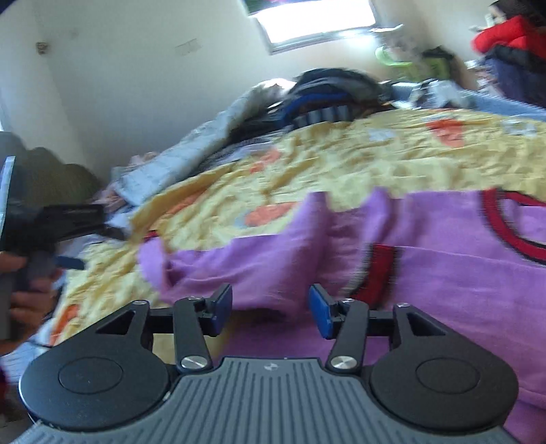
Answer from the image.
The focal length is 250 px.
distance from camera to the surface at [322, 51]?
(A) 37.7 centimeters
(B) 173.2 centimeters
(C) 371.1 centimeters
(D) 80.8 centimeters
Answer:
B
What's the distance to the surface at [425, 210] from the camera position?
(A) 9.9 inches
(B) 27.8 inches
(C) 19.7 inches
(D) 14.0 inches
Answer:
A
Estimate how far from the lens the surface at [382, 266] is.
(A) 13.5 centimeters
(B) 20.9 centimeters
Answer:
B
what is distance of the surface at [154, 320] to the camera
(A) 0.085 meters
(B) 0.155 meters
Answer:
A
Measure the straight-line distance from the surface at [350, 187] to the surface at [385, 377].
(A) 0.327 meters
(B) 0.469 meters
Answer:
A
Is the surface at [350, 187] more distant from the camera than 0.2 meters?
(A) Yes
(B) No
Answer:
A
